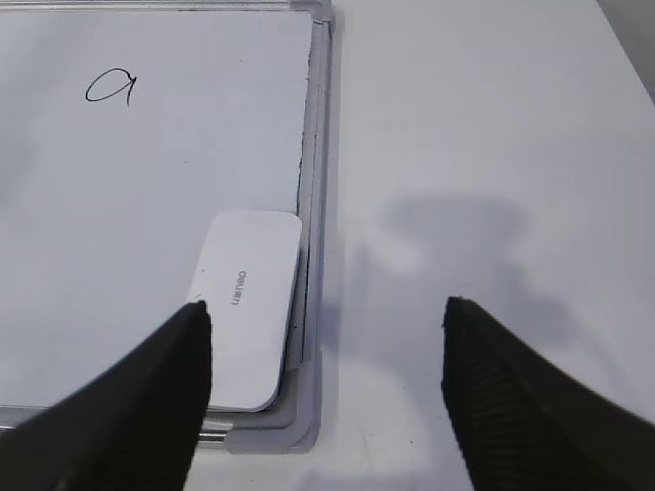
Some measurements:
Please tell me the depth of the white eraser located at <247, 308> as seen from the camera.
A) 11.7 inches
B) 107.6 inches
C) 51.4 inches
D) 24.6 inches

A

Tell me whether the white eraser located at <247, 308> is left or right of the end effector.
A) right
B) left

B

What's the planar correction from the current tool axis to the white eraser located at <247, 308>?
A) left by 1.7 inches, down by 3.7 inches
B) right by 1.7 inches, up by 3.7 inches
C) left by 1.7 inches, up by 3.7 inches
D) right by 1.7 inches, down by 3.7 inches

A

